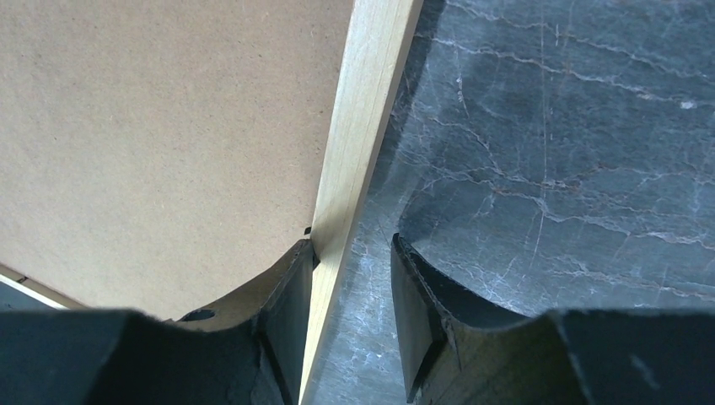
forward gap from the gripper tips along the approach axis to the wood strip at (x=383, y=20):
0.9 inches
the wood strip at (x=383, y=20) left-right offset relative to the gripper:
right 0.4 inches
end effector to the brown board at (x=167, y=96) axial:
1.7 inches
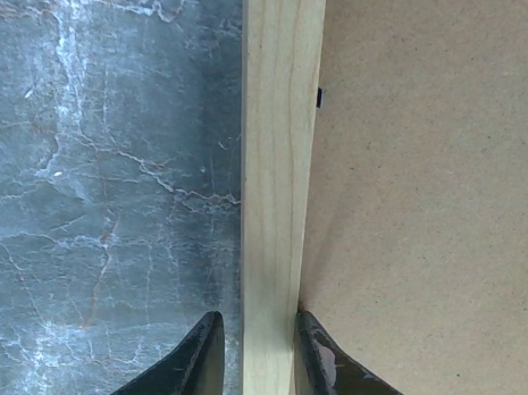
forward gap from the gripper tips along the approach axis to the wood strip:
1.0 inches
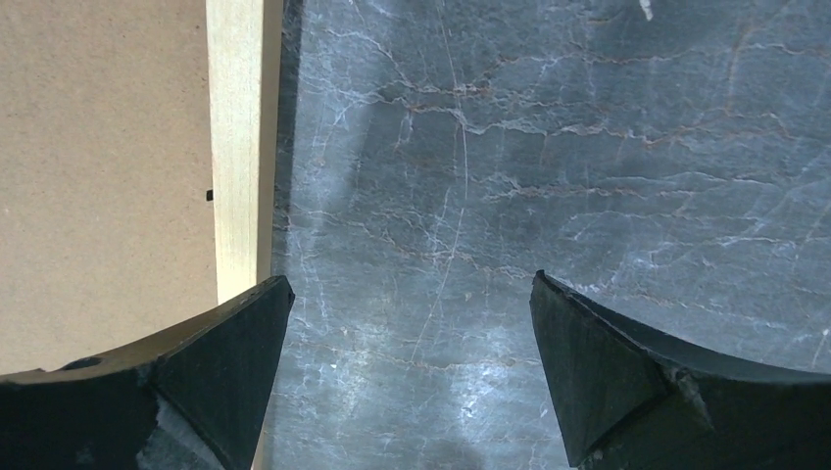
forward gap from the gripper tips along the approach axis to the wood strip at (x=243, y=20):
1.4 inches
